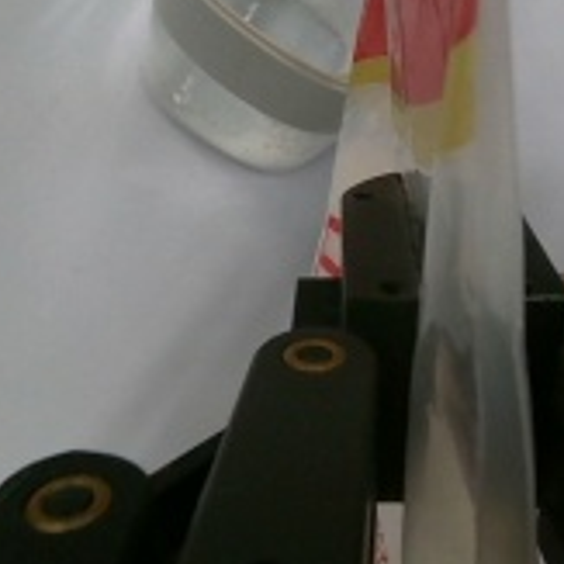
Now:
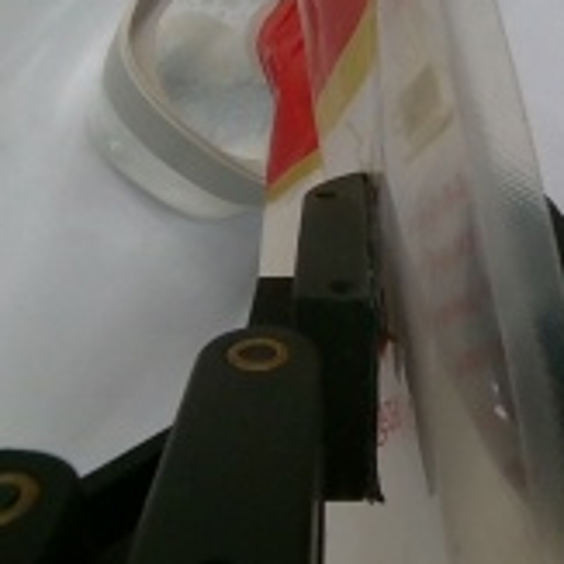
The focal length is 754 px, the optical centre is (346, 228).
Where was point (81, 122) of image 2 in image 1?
[136, 73]
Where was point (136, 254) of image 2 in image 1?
[200, 211]
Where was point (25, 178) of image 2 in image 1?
[82, 133]
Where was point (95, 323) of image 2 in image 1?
[159, 285]
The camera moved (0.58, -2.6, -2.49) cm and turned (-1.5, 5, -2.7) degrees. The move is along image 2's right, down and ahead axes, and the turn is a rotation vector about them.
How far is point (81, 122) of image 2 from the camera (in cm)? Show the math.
Same point in image 1: (136, 73)
Lens distortion: small
Corrected for the turn = (136, 73) rotated by (1.5, -5, 2.7) degrees = (70, 36)
Shift in y = 36 - 122 = -86 px
Pixels from centre = 36 - 228 = -192 px
Depth = (focal length * move down - pixels from centre * move ahead) / shift = (754 * (-2.6) - (-192) * (-2.49)) / (-86) = (-1960.4 - 478.08) / (-86) = -2438.48 / (-86) = 28.4 cm
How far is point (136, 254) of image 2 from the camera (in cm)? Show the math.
Same point in image 1: (200, 211)
Lens distortion: small
Corrected for the turn = (200, 211) rotated by (1.5, -5, 2.7) degrees = (132, 182)
Shift in y = 182 - 254 = -72 px
Pixels from centre = 182 - 228 = -46 px
Depth = (focal length * move down - pixels from centre * move ahead) / shift = (754 * (-2.6) - (-46) * (-2.49)) / (-72) = (-1960.4 - 114.54) / (-72) = -2074.94 / (-72) = 28.8 cm
